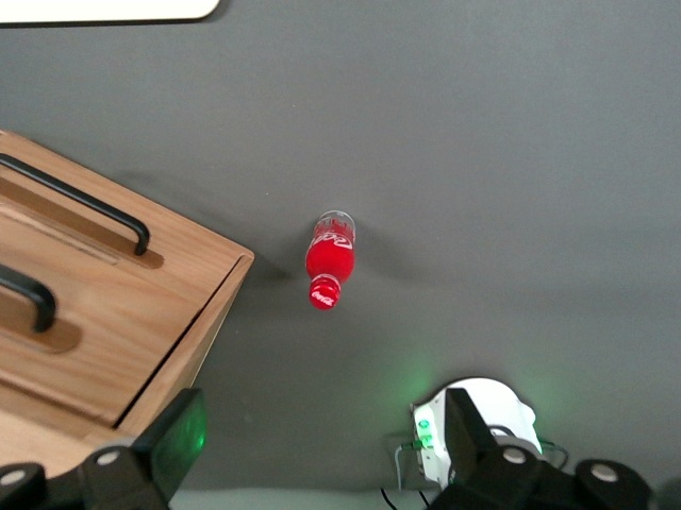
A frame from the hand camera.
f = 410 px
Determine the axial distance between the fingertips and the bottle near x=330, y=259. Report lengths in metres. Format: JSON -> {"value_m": 0.263}
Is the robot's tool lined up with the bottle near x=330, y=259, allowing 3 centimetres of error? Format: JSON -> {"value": true}
